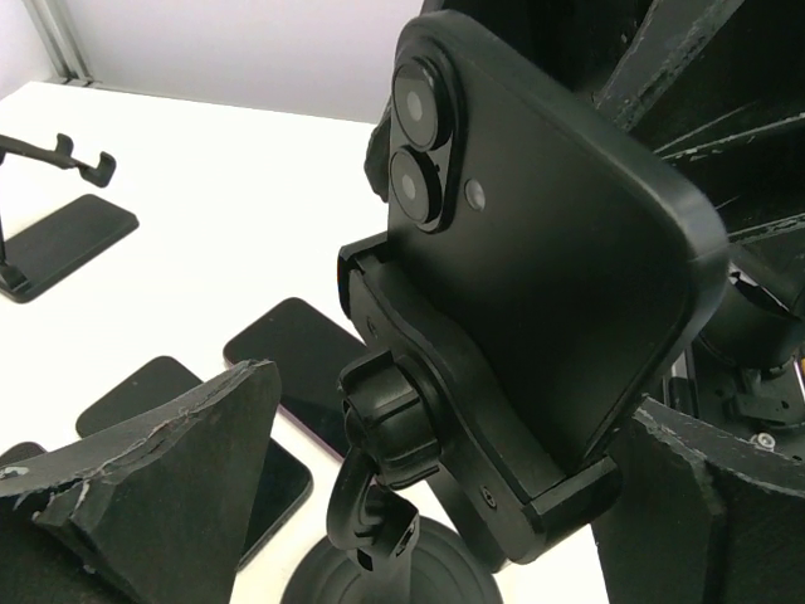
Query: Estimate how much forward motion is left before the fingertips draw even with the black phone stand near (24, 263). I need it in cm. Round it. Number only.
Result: 22
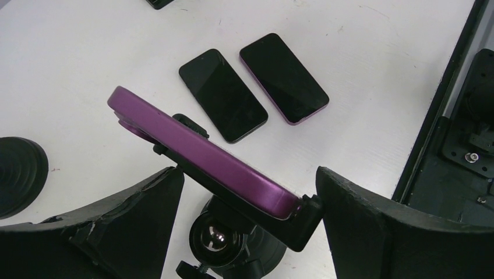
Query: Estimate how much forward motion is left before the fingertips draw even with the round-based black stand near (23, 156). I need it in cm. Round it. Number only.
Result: 12
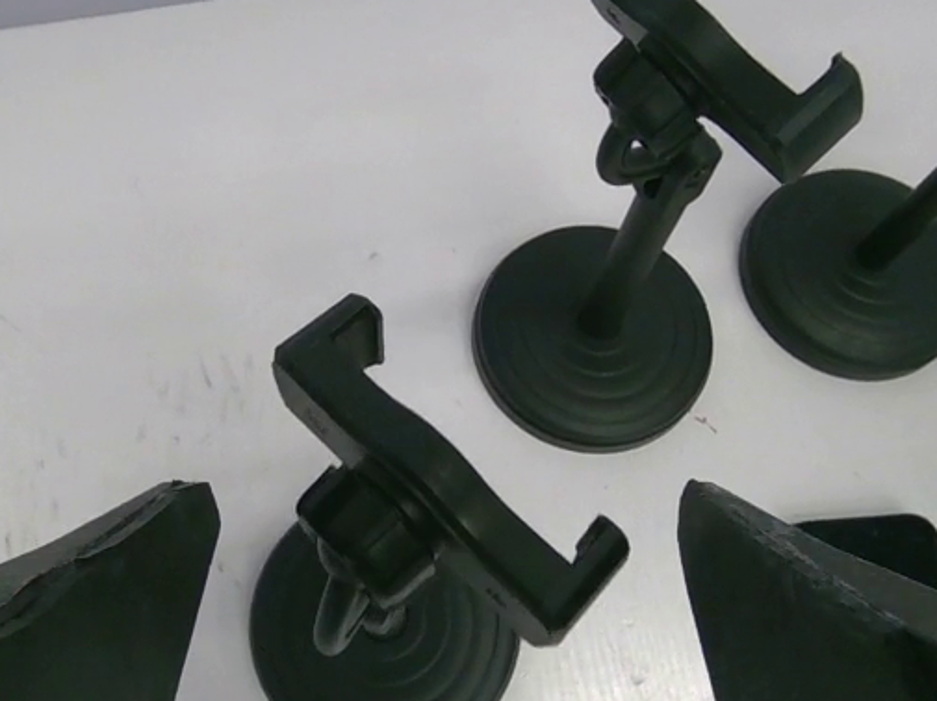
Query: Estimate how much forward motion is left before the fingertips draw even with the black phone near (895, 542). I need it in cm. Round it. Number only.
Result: 10
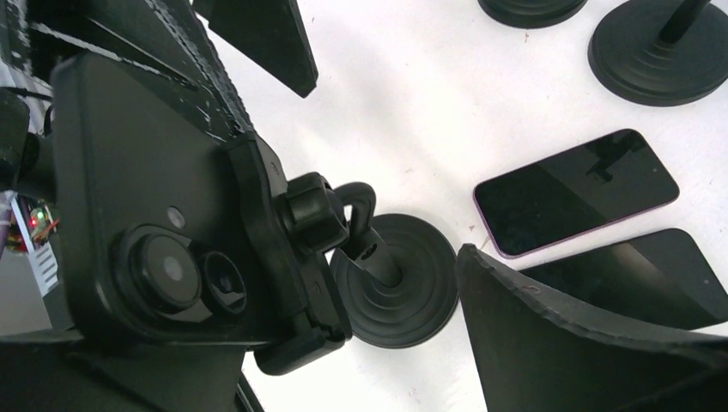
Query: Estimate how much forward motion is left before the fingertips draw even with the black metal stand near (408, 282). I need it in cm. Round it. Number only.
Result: 7
